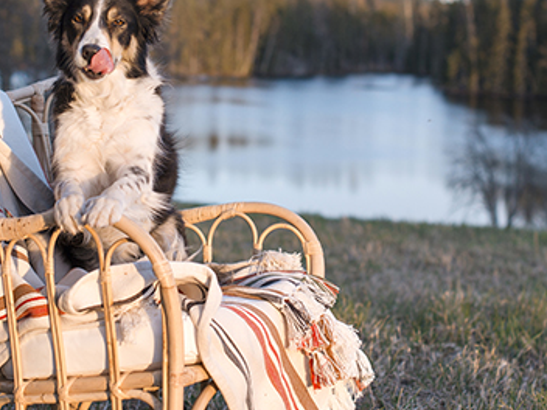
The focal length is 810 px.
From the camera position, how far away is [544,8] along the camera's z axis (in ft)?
179

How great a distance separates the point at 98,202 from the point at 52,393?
584mm

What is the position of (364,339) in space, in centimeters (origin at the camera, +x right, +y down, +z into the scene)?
(45, 66, 417)

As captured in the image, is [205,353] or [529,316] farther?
[529,316]

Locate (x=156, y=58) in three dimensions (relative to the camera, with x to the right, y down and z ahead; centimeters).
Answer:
(-48, -61, 327)

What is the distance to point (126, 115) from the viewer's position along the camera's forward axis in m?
2.69

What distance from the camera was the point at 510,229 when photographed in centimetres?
1159

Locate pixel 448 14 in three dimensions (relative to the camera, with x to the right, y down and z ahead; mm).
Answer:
(14059, -15378, 64703)

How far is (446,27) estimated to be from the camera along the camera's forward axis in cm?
6461

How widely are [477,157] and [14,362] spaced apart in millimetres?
22782

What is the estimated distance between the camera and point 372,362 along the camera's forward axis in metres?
3.86

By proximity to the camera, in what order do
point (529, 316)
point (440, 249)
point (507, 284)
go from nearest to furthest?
point (529, 316) < point (507, 284) < point (440, 249)

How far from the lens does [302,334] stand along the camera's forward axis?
2.56 metres

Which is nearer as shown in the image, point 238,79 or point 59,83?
point 59,83

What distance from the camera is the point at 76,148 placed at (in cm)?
263

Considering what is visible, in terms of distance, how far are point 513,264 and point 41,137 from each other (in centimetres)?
532

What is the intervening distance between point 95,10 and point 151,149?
538 mm

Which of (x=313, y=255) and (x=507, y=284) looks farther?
(x=507, y=284)

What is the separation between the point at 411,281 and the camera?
5.94 metres

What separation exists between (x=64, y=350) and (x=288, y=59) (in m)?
73.4

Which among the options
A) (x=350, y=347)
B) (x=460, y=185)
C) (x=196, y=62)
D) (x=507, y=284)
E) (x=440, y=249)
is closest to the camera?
(x=350, y=347)

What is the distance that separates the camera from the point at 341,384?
2.75m

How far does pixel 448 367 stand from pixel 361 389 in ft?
3.58
